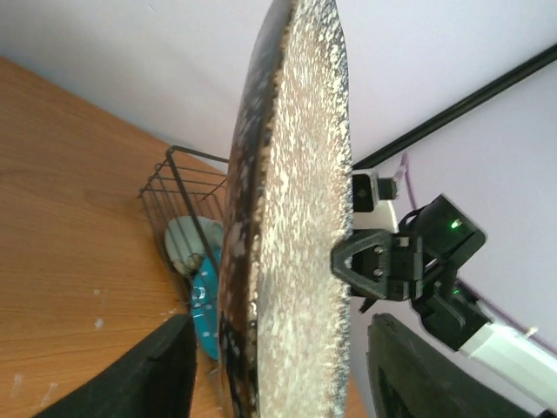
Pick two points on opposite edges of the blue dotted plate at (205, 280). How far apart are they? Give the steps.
Real span ≈ 13.9 cm
Edge pixels: (204, 257), (204, 351)
Span in pixels = 351 − 257 = 94 px
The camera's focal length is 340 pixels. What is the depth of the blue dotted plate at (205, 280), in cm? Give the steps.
Distance from the camera = focal length × real span / span in pixels = 340 × 13.9 / 94 = 50.3 cm
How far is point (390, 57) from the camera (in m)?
0.712
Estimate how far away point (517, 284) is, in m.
0.788
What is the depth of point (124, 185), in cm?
54.2
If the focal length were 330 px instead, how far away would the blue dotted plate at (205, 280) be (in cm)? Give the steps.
Distance from the camera = focal length × real span / span in pixels = 330 × 13.9 / 94 = 48.8 cm
